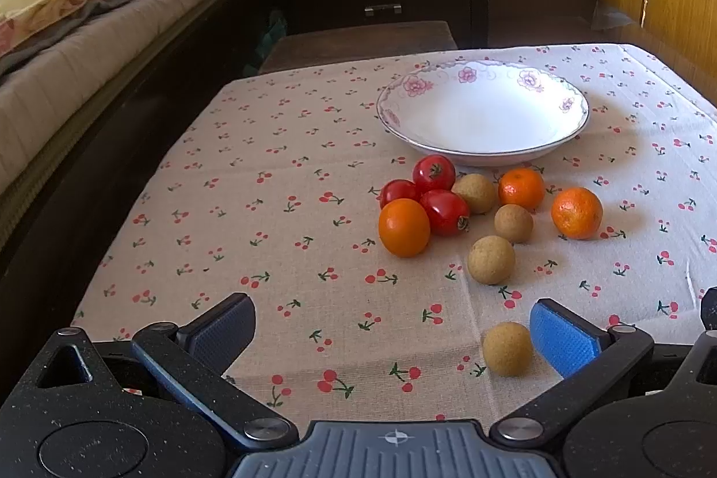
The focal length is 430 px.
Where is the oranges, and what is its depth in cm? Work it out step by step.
Position in the image: (405, 227)
Opposite edges: (404, 198), (404, 257)
Apparent size = 257 - 198 = 59 px
True size ~ 3.7 cm
Depth = focal length * true size / apparent size = 430 * 3.7 / 59 = 27.0 cm
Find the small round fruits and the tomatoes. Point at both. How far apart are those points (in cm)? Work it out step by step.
Small round fruits: at (490, 259), depth ~ 24.0 cm
Tomatoes: at (435, 172), depth ~ 28.9 cm
Difference in the image plane ~ 5.9 cm
Depth difference = 28.9 - 24.0 = 4.9 cm
Distance = sqrt(difference in the image plane**2 + depth difference**2) = sqrt(5.9**2 + 4.9**2) = 7.7 cm
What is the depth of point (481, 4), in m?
1.03
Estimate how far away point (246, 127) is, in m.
0.43
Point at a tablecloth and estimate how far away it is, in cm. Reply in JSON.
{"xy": [293, 217], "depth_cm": 31.0}
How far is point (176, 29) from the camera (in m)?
0.53
